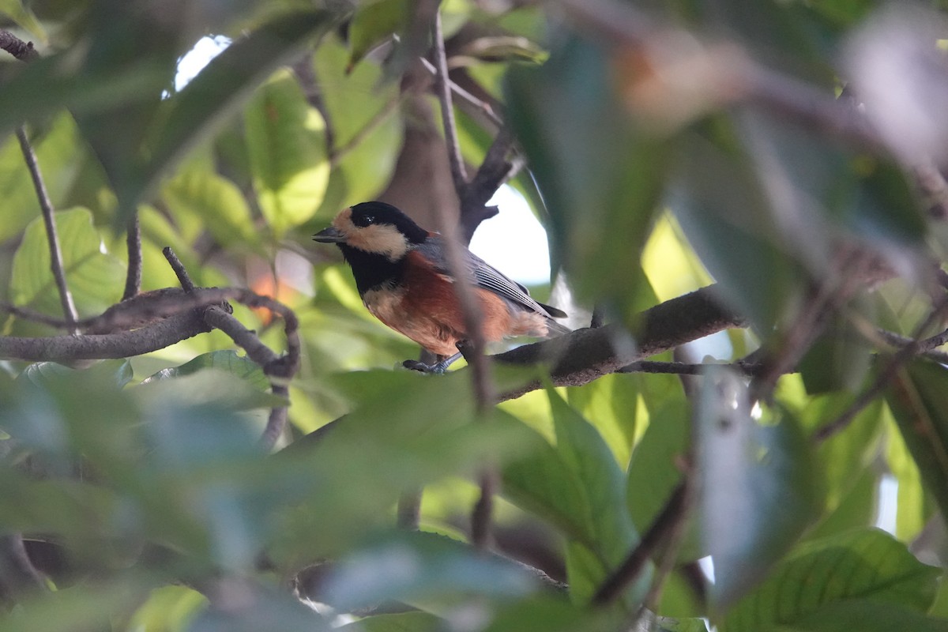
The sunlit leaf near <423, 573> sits four hundred sixty-nine millimetres from the camera.
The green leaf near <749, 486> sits five hundred seventeen millimetres from the camera.
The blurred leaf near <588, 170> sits four hundred seventy millimetres from the camera.
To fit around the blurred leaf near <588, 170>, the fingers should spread forty-seven millimetres.
